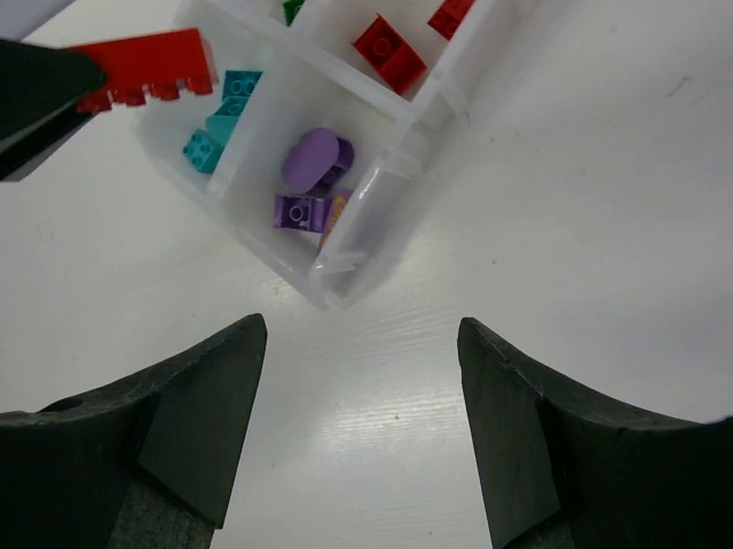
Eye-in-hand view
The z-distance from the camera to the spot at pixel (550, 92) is 35 cm.
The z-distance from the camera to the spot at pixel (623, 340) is 33 cm.
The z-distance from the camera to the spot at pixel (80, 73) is 18 cm.
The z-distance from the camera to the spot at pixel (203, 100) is 44 cm.
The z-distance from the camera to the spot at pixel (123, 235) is 52 cm.
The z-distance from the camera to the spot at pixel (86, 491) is 6 cm.
